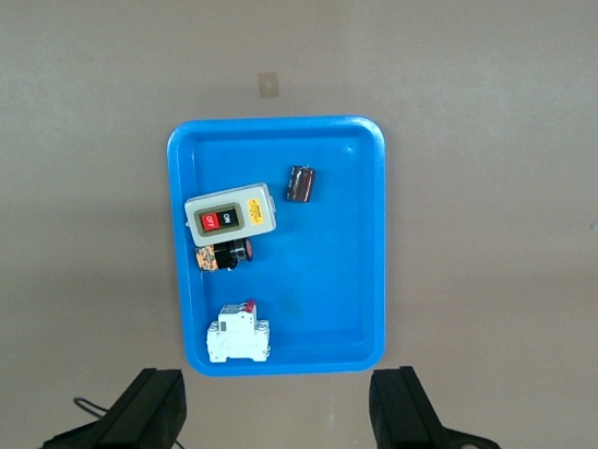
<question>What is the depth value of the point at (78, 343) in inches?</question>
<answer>23.1</answer>
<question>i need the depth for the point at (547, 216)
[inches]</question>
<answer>21.9</answer>
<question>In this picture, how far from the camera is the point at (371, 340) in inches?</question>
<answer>22.1</answer>
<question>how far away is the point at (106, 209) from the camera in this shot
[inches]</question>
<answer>21.8</answer>
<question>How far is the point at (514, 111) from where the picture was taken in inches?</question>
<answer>20.9</answer>
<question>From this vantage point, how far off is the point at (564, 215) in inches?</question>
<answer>21.8</answer>
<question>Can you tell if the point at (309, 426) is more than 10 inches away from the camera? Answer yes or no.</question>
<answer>yes</answer>
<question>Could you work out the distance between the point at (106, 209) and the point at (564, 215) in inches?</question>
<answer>23.8</answer>
